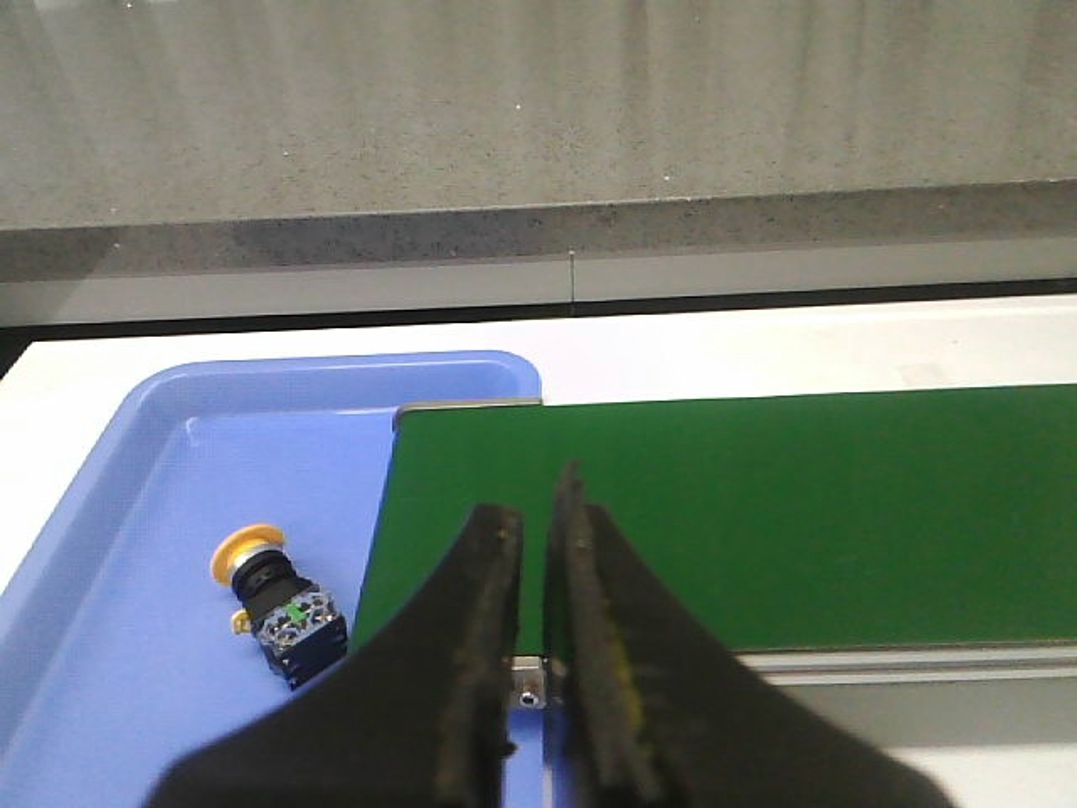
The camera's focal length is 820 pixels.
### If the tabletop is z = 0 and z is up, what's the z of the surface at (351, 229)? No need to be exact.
8 cm.

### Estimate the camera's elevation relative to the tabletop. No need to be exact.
35 cm.

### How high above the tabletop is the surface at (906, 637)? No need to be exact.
7 cm.

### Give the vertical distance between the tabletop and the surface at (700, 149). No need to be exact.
9 cm.

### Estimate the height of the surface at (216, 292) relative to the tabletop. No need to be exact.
3 cm.

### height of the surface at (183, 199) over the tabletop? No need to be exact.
9 cm.

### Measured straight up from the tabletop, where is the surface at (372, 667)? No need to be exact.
29 cm.

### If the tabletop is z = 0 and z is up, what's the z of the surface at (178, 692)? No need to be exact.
0 cm.

